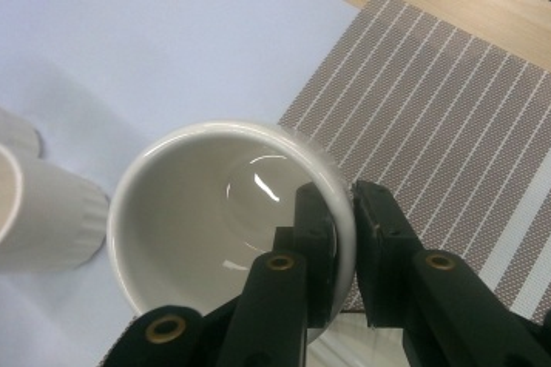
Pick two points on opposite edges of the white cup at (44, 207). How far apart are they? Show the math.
Actual size ≈ 5.9 cm
Opposite edges: (44, 162), (44, 270)
Size in pixels = 270 - 162 = 108 px
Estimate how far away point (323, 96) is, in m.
0.22
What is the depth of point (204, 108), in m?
0.23
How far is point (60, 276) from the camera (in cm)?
20.8
